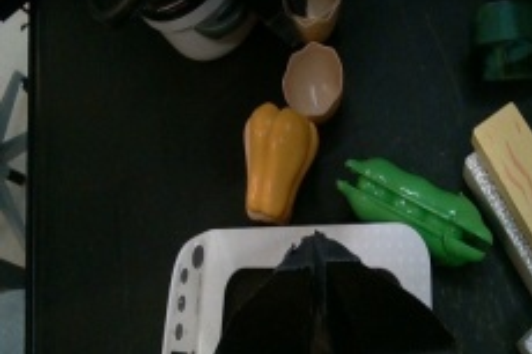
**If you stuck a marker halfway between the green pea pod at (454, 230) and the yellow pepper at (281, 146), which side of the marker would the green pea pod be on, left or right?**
right

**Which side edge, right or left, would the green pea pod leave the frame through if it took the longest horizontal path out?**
left

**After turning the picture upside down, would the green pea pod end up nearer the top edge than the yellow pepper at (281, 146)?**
yes

